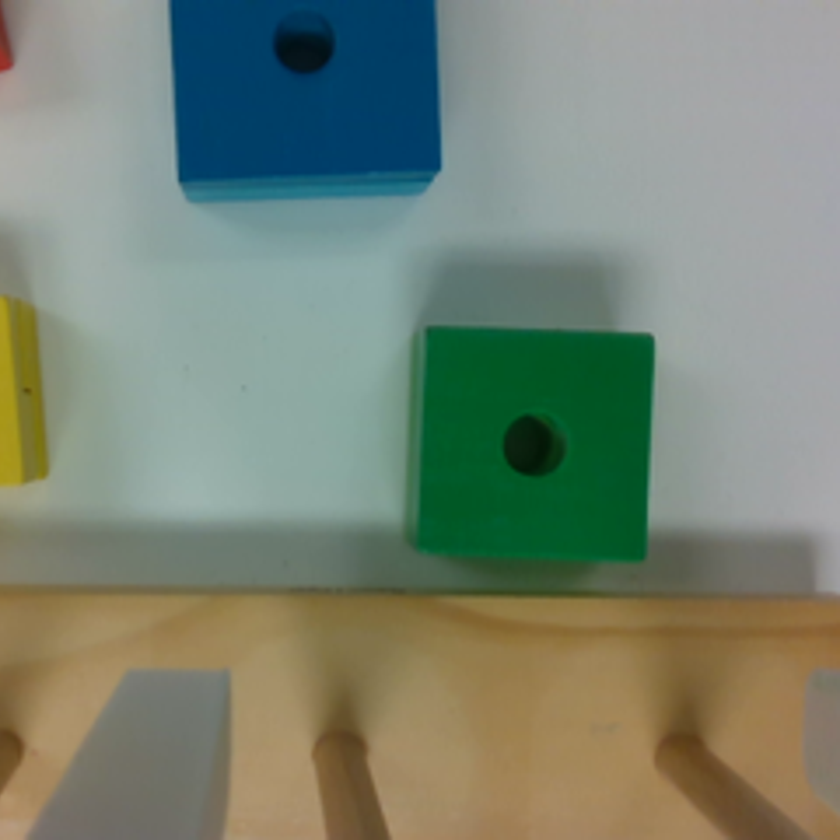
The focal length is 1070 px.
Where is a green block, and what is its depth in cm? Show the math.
Position in the image: (530, 418)
Edge pixels: (415, 440), (650, 448)
Span in pixels = sqrt((650 - 415)^2 + (448 - 440)^2) = 235 px
Physical span ≈ 6.0 cm
Distance from the camera = focal length * physical span / span in pixels = 1070 * 6.0 / 235 = 27.3 cm
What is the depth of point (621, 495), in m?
0.280
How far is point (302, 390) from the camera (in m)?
0.308
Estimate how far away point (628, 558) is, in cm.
28.0
